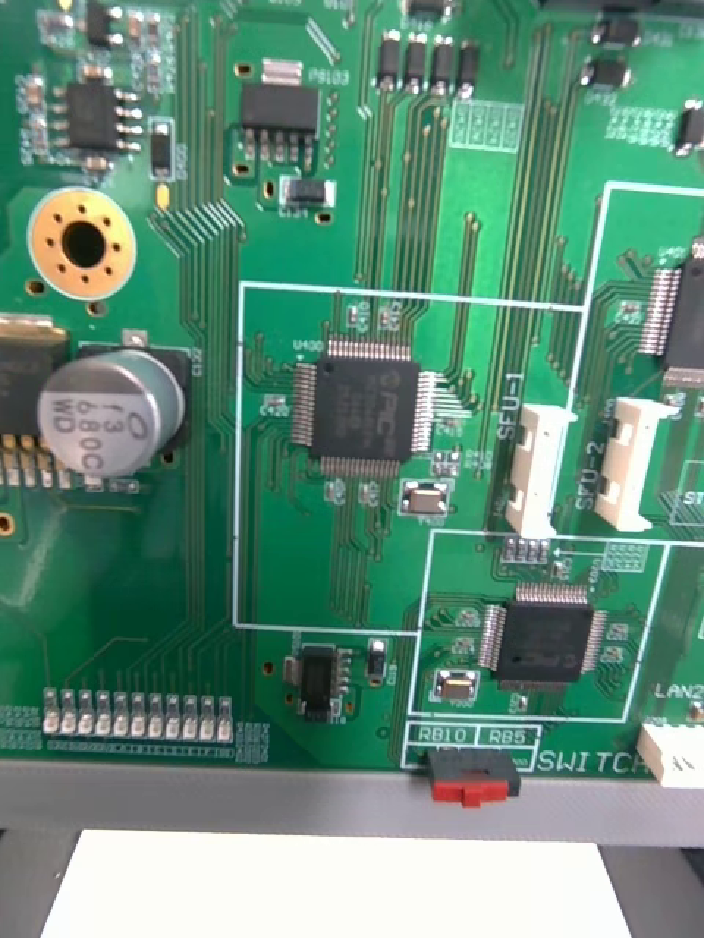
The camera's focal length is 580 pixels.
The real-world length of the red switch at (474, 773) comes to approximately 1.0 cm.
Measured across, the round capacitor at (110, 416) comes to 1.3 cm.
From where the picture was taken, the red switch at (474, 773) is about 6.5 cm away.
